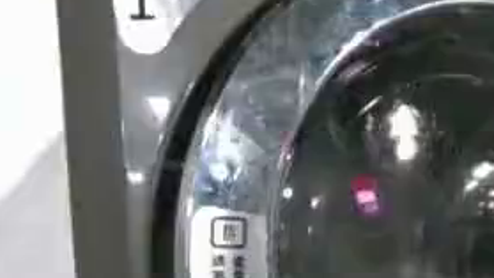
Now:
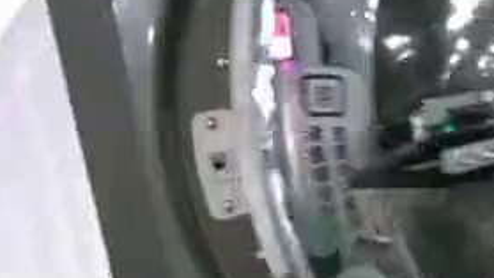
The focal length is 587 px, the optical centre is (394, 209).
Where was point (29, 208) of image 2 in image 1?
out of view
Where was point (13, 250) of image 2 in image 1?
out of view
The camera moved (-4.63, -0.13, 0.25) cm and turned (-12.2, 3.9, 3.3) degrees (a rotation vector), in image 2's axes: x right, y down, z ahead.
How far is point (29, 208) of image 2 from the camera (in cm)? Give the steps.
Same point in image 1: out of view, so can't triangulate
Estimated depth ≈ 86.5 cm
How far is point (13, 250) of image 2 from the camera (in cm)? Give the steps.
Same point in image 1: out of view, so can't triangulate
Estimated depth ≈ 85.7 cm
